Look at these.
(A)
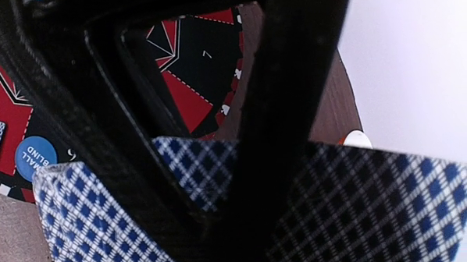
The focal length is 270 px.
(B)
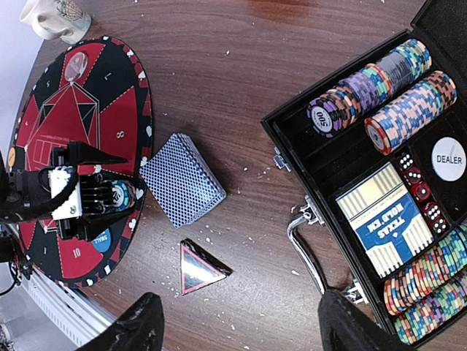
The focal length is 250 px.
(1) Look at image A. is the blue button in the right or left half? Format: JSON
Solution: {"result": "left"}
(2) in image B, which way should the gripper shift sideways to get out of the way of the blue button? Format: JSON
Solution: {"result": "right"}
